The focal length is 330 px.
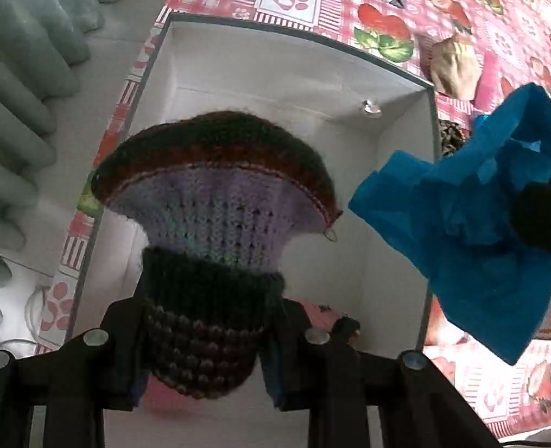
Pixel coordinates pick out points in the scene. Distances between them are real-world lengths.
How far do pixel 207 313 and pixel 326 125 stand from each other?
0.255m

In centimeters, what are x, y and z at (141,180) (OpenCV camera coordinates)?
(-3.1, -1.0, 7.4)

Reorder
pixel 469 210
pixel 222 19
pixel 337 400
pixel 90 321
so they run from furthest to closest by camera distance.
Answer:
pixel 222 19, pixel 90 321, pixel 469 210, pixel 337 400

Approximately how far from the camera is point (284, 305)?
0.098m

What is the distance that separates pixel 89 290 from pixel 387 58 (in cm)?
36.7

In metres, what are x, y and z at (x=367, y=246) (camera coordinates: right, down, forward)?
(0.082, 0.021, 0.290)

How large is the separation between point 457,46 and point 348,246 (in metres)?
0.260

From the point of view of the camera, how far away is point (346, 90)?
0.254 m

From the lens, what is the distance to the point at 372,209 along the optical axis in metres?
0.122

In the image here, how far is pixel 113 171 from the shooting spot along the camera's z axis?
3.02 inches

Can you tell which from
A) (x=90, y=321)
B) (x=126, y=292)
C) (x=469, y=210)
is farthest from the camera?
(x=126, y=292)

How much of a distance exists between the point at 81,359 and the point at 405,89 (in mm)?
262

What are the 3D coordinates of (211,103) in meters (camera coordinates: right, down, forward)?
(-0.054, -0.106, 0.278)

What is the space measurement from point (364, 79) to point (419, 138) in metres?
0.061

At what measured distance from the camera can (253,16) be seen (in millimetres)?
305

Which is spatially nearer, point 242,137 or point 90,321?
point 242,137

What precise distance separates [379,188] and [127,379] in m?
0.102

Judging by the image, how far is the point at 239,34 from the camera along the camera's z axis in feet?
0.670

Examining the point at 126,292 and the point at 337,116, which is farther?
the point at 337,116

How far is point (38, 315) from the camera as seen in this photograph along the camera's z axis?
2.248 ft

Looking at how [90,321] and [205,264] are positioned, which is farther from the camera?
[90,321]

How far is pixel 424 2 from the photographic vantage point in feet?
1.228

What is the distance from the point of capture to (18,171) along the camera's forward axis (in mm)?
671
